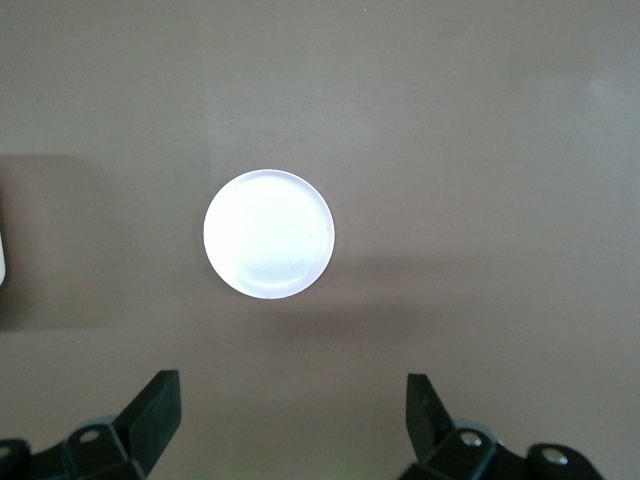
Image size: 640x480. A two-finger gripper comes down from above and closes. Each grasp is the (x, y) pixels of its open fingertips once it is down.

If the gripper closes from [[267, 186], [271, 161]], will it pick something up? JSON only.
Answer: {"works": true}

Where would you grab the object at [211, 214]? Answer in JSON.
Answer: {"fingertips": [[272, 274], [273, 307]]}

